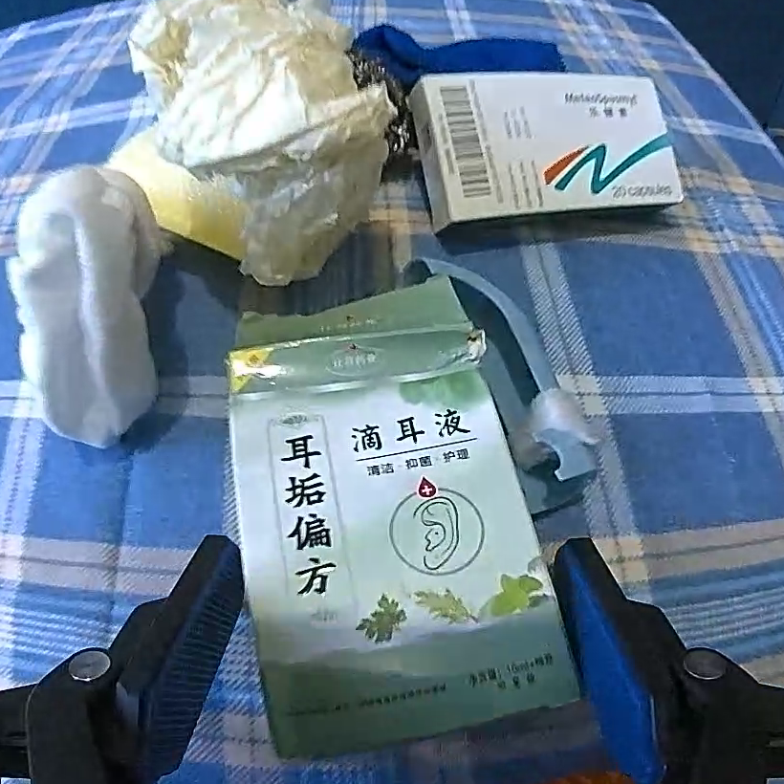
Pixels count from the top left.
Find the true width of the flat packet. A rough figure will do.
6 cm

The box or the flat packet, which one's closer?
the flat packet

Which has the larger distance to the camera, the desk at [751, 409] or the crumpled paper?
the desk

